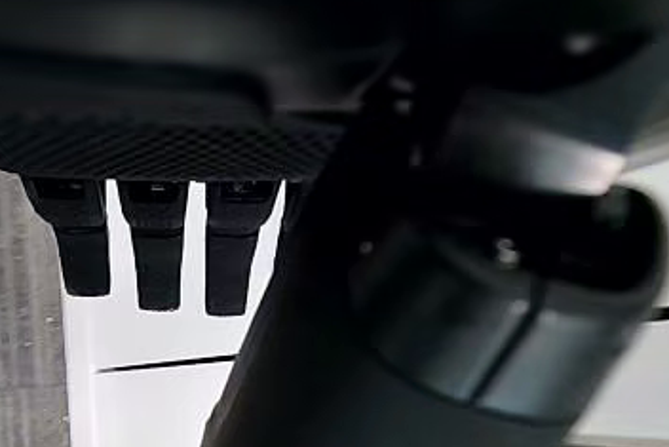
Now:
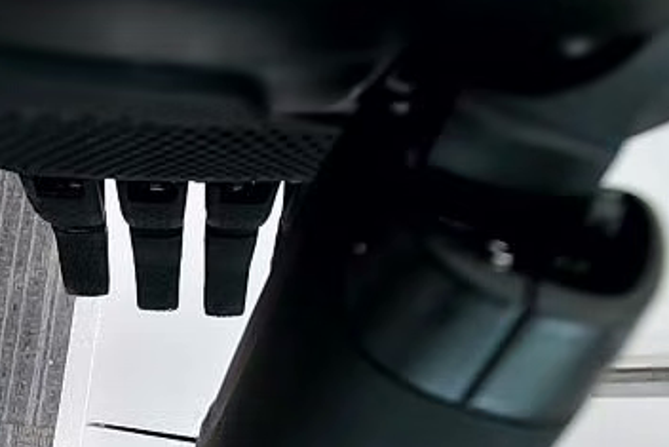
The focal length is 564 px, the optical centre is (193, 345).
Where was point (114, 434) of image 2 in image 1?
[129, 375]
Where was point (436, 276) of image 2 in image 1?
on the gripper
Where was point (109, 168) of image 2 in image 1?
on the gripper
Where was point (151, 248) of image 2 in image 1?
on the gripper
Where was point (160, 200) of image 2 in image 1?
on the gripper
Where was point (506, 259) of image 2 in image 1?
on the gripper
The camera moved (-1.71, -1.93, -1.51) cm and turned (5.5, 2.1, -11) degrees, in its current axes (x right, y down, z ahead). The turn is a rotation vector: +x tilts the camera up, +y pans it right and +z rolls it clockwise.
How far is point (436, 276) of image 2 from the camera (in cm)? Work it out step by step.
In image 1: it moves with the camera, so can't triangulate
Estimated depth ≈ 4.3 cm
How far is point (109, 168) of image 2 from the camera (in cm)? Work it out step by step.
In image 1: it moves with the camera, so can't triangulate
Estimated depth ≈ 8.4 cm
